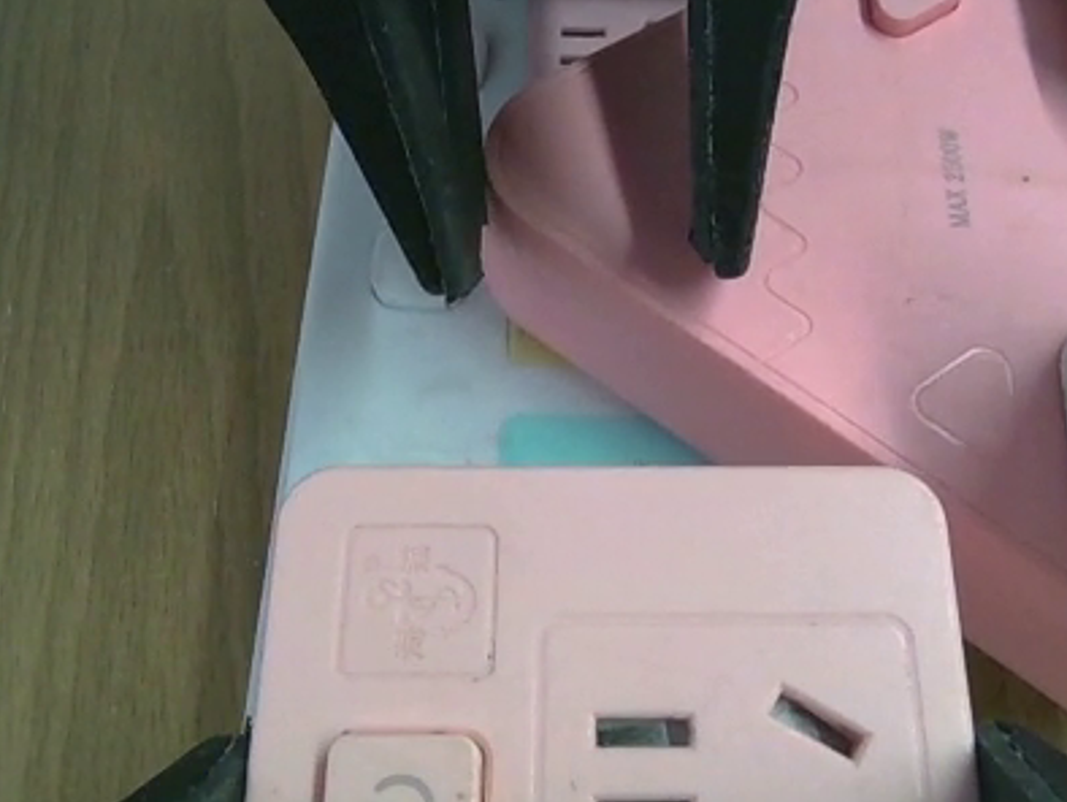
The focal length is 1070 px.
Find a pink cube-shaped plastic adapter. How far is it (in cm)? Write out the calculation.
Pixel: (616, 760)
Edges: (247, 762), (973, 762)
Size in the image = 973 - 247 = 726 px
Actual size ~ 5.8 cm
Distance from the camera = focal length * actual size / size in the image = 1070 * 5.8 / 726 = 8.5 cm
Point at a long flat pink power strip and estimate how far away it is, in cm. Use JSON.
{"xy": [886, 272], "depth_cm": 13.6}
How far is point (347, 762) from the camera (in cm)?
8.3
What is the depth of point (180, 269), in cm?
20.2
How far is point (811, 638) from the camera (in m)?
0.09
